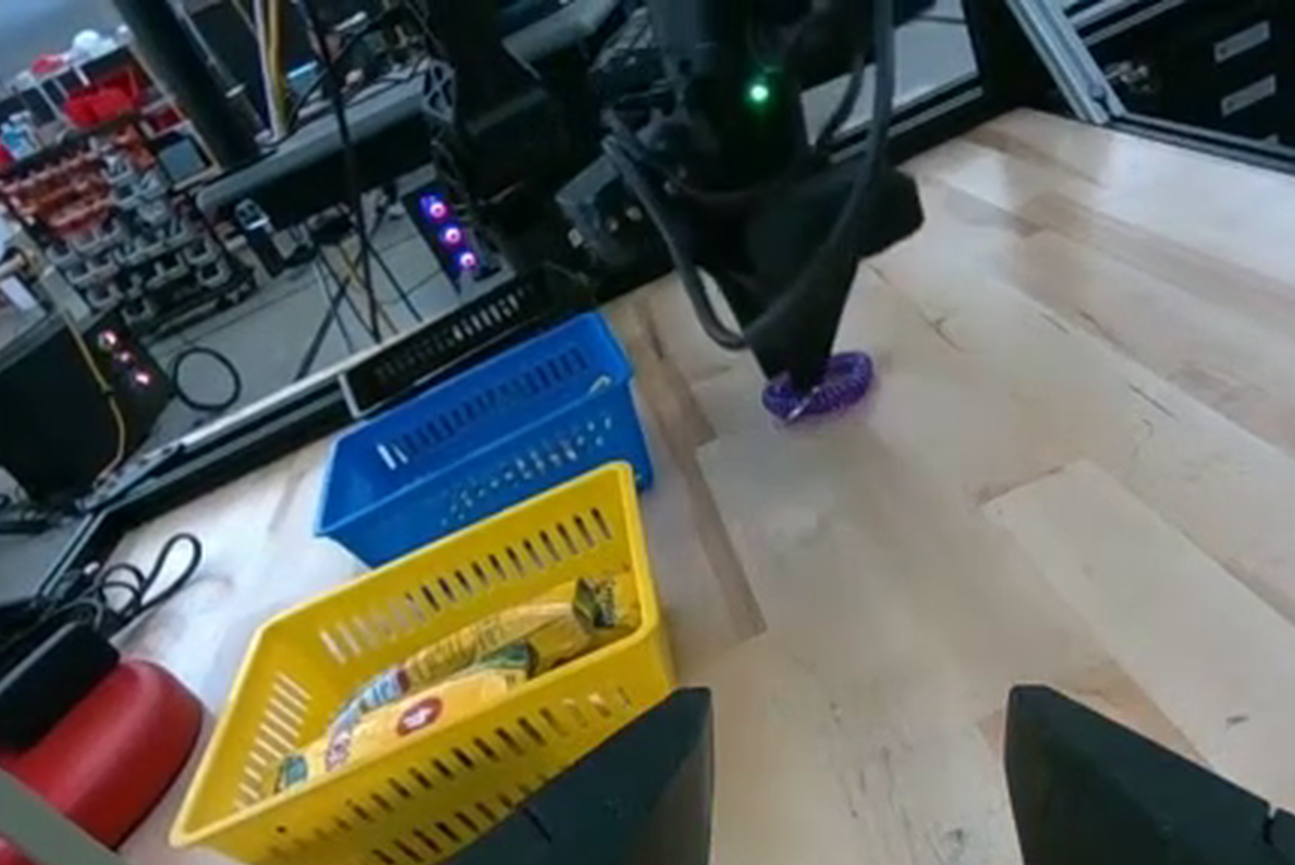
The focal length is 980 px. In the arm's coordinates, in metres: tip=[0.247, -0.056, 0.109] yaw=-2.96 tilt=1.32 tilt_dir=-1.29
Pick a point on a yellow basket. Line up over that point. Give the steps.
Yellow basket: at (356, 830)
Spot straight below the gripper: below the image
Gap right in the image ≈ -0.181 m
Gap up in the image ≈ 0.107 m
Image right, in the arm's axes = (cos(yaw), sin(yaw)) = (cos(-2.96), sin(-2.96)) = (-0.984, -0.181)
Image up, in the arm's axes = (-sin(yaw), cos(yaw)) = (0.181, -0.984)
Move = gap right · image right + gap up · image up = -0.181 · (-0.984, -0.181) + 0.107 · (0.181, -0.984) = (0.197, -0.073) m
Target = tip + move = (0.247, -0.056) + (0.197, -0.073) = (0.444, -0.129) m
Distance to move = √(0.197² + (-0.073)²) = 0.210 m
Lined up to begin with (within 0.02 m)? 0.210 ≥ 0.02, so no
